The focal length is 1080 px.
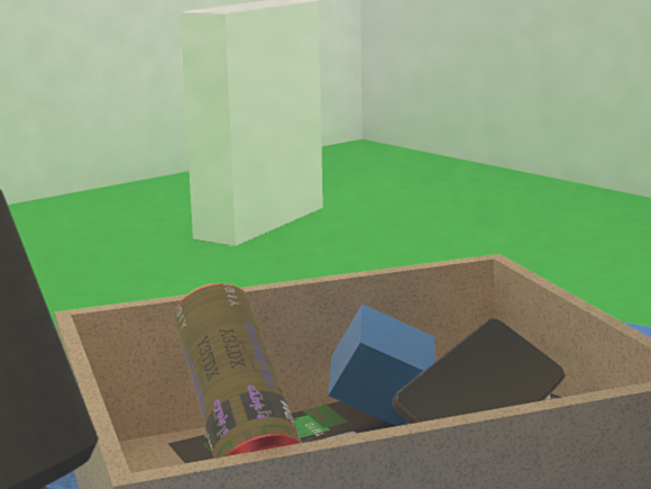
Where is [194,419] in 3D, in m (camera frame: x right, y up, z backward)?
(-0.111, -0.149, -0.914)

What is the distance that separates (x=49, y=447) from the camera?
199mm

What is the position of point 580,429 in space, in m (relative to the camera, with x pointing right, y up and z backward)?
(0.161, -0.117, -0.688)

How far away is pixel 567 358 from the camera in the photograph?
87.4 cm

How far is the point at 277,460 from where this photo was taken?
0.62 m

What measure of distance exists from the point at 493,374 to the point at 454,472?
12.7 cm

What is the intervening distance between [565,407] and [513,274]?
274 millimetres

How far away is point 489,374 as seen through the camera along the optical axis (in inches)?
30.46

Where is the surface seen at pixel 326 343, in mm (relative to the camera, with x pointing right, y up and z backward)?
(0, -86, -938)

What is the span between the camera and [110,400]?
884 millimetres

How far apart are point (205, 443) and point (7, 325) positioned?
0.65m

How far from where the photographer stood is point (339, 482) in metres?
0.64

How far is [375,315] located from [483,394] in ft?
0.46

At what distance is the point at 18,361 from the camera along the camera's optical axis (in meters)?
0.20

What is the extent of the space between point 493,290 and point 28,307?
801mm

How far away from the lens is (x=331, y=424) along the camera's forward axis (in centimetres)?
86.5

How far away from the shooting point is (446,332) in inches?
38.44
